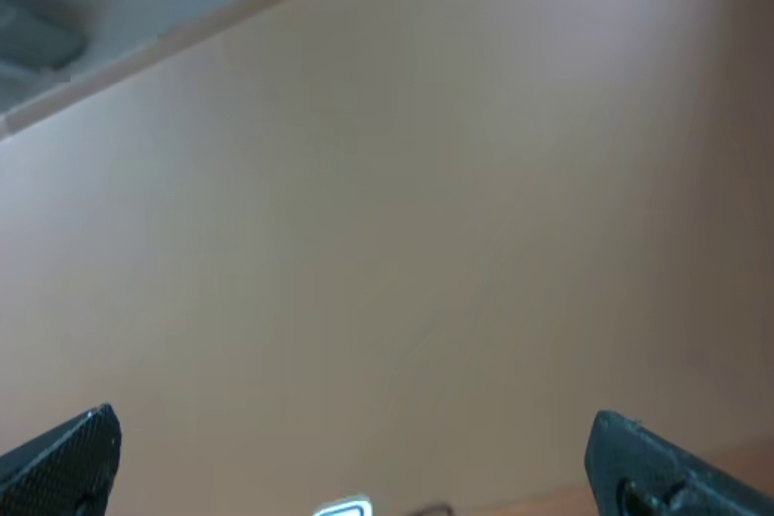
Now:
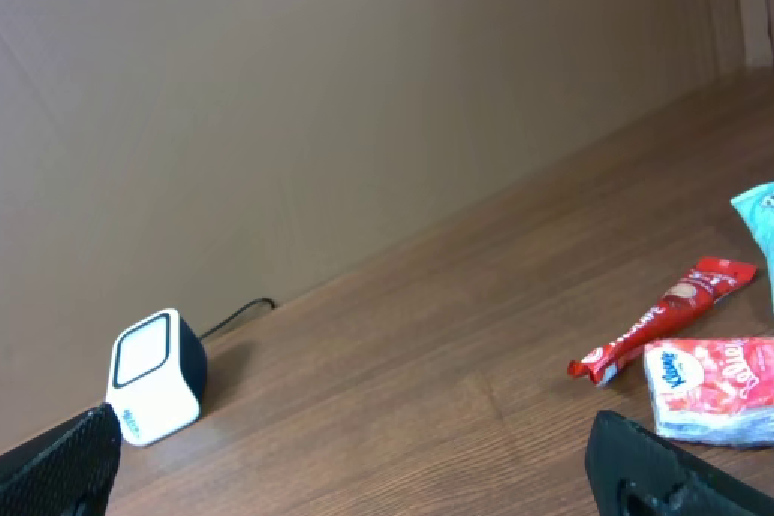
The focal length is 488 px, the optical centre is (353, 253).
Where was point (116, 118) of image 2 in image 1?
[352, 327]
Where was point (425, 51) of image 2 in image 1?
[637, 309]
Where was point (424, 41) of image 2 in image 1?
[637, 300]
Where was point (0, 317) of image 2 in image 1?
[220, 466]
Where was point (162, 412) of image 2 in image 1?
out of view
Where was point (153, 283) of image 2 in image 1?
[348, 467]
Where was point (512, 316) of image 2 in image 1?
out of view
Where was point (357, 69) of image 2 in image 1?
[567, 316]
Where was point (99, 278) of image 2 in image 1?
[305, 452]
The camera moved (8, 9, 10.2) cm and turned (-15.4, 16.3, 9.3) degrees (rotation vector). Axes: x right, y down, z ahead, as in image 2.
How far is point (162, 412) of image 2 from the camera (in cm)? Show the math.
In image 1: out of view, so can't triangulate
Depth by eye: about 48.9 cm
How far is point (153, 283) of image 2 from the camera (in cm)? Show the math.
In image 1: (348, 467)
Lens distortion: small
With the camera's turn undone = (348, 467) rotated by (15.4, -16.3, -9.3) degrees = (234, 337)
Shift in x = 234 - 153 = 81 px
Pixels from centre = 234 - 353 = -119 px
Depth = (focal length * move right - pixels from centre * move ahead) / shift = (488 * 8 - (-119) * 10.2) / 81 = (3904 - (-1213.8)) / 81 = 5117.8 / 81 = 63.2 cm
